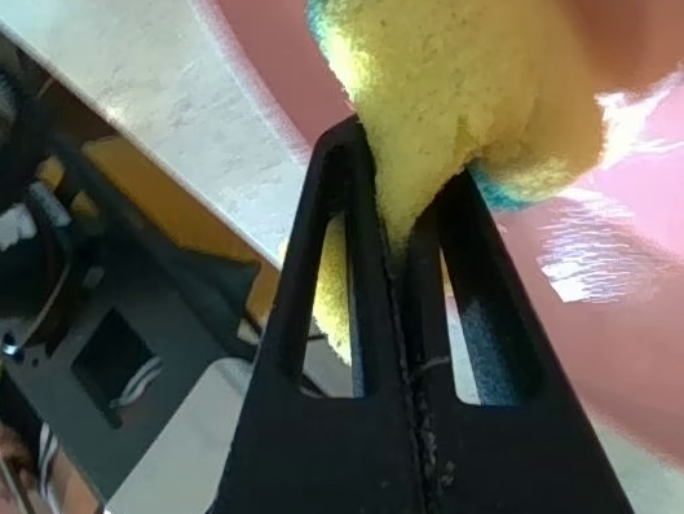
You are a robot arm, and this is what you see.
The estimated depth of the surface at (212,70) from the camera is 38 cm.
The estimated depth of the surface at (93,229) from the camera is 51 cm.
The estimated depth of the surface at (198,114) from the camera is 40 cm.
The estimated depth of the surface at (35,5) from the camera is 46 cm.
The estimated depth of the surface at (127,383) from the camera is 50 cm.
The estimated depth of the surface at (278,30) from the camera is 20 cm.
